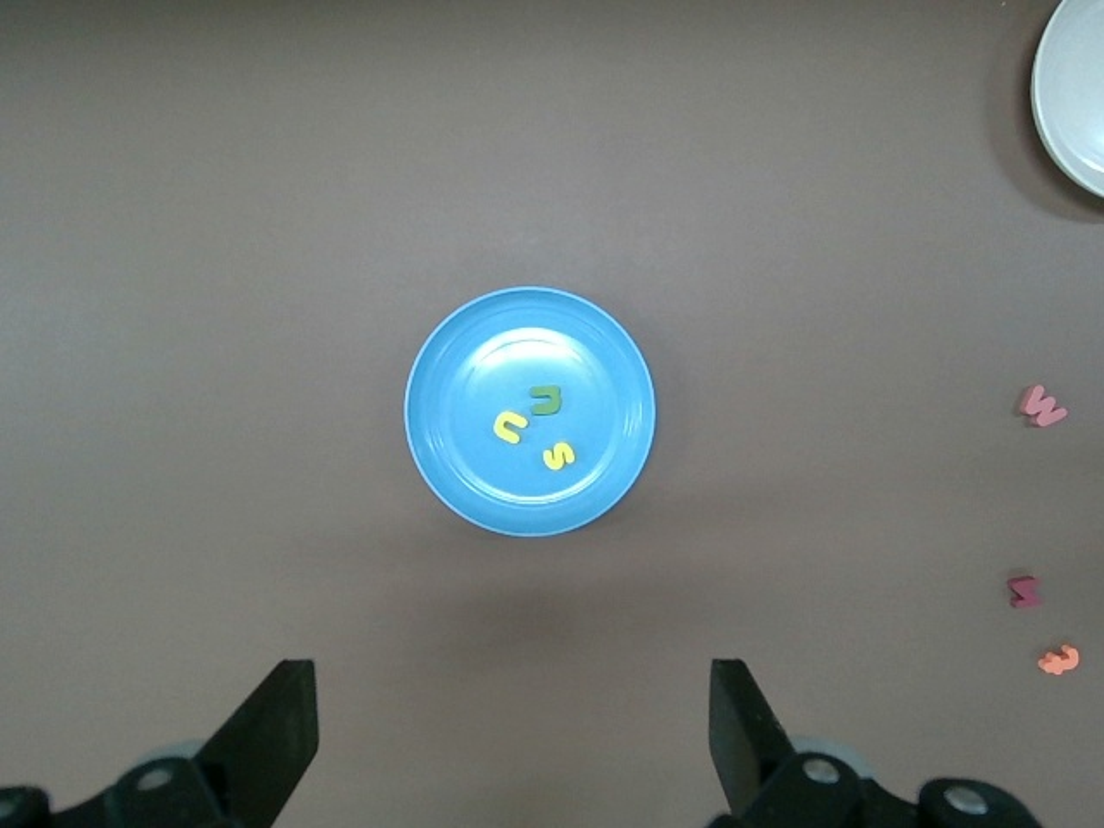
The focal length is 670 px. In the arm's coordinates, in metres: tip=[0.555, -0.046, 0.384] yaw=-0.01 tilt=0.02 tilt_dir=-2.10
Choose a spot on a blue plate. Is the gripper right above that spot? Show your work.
Blue plate: at (530, 395)
Where the gripper would land: (549, 449)
Offset right in the image ≈ -0.015 m
Offset up in the image ≈ 0.044 m
Image right, in the arm's axes = (cos(yaw), sin(yaw)) = (cos(-0.01), sin(-0.01)) = (1.000, -0.010)
Image up, in the arm's axes = (-sin(yaw), cos(yaw)) = (0.010, 1.000)
Move = offset right × image right + offset up × image up = -0.015 × (1.000, -0.010) + 0.044 × (0.010, 1.000) = (-0.015, 0.044) m
Target = tip + move = (0.555, -0.046) + (-0.015, 0.044) = (0.540, -0.002) m
Distance to move = √((-0.015)² + 0.044²) = 0.046 m
Lined up (within 0.02 m)? 0.046 ≥ 0.02, so no
